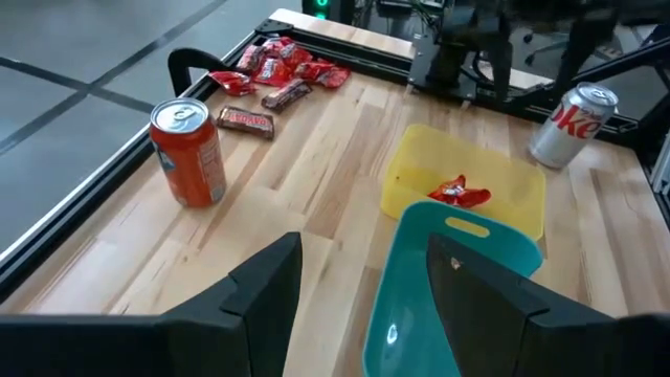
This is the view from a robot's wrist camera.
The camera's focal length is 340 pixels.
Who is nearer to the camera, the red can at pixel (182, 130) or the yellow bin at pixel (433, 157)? The red can
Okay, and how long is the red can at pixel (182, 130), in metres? Around 0.127 m
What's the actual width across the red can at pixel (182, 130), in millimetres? Around 62 mm
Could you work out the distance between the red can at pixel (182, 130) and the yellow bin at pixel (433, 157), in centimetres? Around 32.9 cm
